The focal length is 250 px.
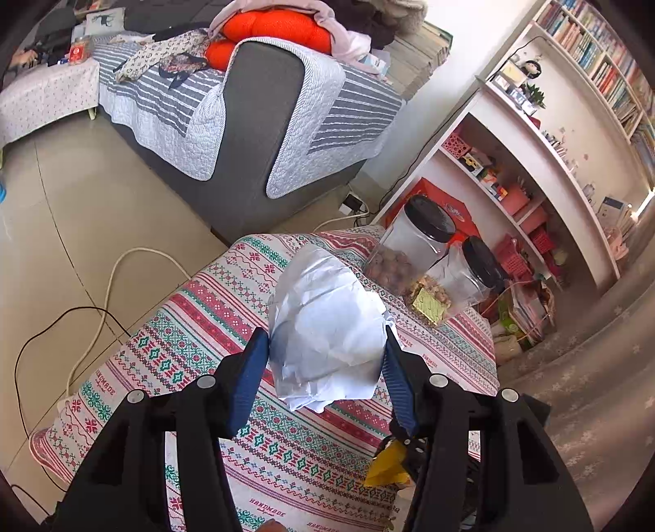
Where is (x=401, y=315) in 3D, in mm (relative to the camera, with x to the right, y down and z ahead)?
(135, 77, 414)

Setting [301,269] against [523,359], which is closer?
[301,269]

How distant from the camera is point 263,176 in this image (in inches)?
17.80

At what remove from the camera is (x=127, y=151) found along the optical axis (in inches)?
25.68

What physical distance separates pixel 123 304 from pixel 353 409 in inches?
19.77

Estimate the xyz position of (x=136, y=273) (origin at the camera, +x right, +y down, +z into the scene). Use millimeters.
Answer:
(-434, 7, 473)

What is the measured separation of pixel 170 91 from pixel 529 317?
1.423 meters

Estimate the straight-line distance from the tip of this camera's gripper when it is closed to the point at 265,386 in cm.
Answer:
16.5

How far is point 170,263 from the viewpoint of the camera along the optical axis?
0.537 m

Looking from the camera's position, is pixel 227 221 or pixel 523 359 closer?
pixel 227 221

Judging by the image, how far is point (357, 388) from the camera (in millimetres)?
104

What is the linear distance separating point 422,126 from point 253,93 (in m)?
0.866

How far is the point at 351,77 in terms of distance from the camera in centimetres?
38.4

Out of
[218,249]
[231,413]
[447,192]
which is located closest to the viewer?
[231,413]

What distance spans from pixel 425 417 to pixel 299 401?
6.5 cm

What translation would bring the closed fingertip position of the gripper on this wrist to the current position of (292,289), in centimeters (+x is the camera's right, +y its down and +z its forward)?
(-1.4, -2.7, -1.8)

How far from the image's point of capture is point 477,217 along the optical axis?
1.063 meters

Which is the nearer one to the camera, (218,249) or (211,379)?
(211,379)

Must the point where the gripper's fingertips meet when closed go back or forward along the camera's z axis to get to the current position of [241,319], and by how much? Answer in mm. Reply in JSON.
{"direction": "forward", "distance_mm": 155}

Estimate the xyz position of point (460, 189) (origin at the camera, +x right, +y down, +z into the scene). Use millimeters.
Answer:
(659, -390, 1029)

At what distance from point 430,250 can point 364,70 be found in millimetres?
486

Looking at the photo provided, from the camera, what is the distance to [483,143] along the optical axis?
2.594 feet

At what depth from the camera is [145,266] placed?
493 mm

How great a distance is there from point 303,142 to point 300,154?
0.118 ft

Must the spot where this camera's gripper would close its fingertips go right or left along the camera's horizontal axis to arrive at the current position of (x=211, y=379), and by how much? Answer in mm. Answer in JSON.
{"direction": "left", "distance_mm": 38}

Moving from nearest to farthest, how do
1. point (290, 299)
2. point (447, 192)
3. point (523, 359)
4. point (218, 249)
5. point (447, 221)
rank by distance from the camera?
point (290, 299) < point (447, 221) < point (218, 249) < point (523, 359) < point (447, 192)

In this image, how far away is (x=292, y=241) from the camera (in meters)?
0.421
